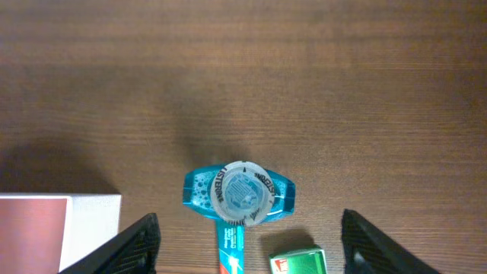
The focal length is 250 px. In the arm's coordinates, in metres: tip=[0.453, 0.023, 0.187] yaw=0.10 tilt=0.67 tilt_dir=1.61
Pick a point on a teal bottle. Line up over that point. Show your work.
Teal bottle: pixel (237, 193)
Spot straight below the gripper: (238, 220)
Gap right in the picture ≈ -0.001 m
Gap up in the picture ≈ 0.013 m
Picture right, in the arm's axes = (cos(yaw), sin(yaw)) = (cos(0.10), sin(0.10)) = (0.995, 0.100)
Picture up, in the arm's axes = (-sin(yaw), cos(yaw)) = (-0.100, 0.995)
Move = gap right * picture right + gap up * picture up = -0.001 * (0.995, 0.100) + 0.013 * (-0.100, 0.995) = (-0.002, 0.013) m
Goal = tip + move = (0.453, 0.023) + (-0.002, 0.013) = (0.451, 0.036) m
Distance to move = sqrt((-0.002)^2 + 0.013^2) = 0.013 m
Lined up already (within 0.02 m)? 0.013 < 0.02, so yes
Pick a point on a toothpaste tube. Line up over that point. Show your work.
Toothpaste tube: pixel (227, 247)
Spot straight below the gripper: (238, 220)
Gap right in the picture ≈ -0.006 m
Gap up in the picture ≈ -0.043 m
Picture right, in the arm's axes = (cos(yaw), sin(yaw)) = (cos(0.10), sin(0.10)) = (0.995, 0.100)
Picture up, in the arm's axes = (-sin(yaw), cos(yaw)) = (-0.100, 0.995)
Move = gap right * picture right + gap up * picture up = -0.006 * (0.995, 0.100) + (-0.043) * (-0.100, 0.995) = (-0.002, -0.043) m
Goal = tip + move = (0.453, 0.023) + (-0.002, -0.043) = (0.451, -0.020) m
Distance to move = sqrt((-0.002)^2 + (-0.043)^2) = 0.043 m
Lined up already (within 0.02 m)? 0.043 >= 0.02, so no
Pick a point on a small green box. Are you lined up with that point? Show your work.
Small green box: pixel (299, 262)
Spot straight below the gripper: (238, 220)
Gap right in the picture ≈ 0.067 m
Gap up in the picture ≈ -0.054 m
Picture right, in the arm's axes = (cos(yaw), sin(yaw)) = (cos(0.10), sin(0.10)) = (0.995, 0.100)
Picture up, in the arm's axes = (-sin(yaw), cos(yaw)) = (-0.100, 0.995)
Move = gap right * picture right + gap up * picture up = 0.067 * (0.995, 0.100) + (-0.054) * (-0.100, 0.995) = (0.072, -0.047) m
Goal = tip + move = (0.453, 0.023) + (0.072, -0.047) = (0.525, -0.024) m
Distance to move = sqrt(0.072^2 + (-0.047)^2) = 0.086 m
Lined up (within 0.02 m)? 0.086 >= 0.02, so no
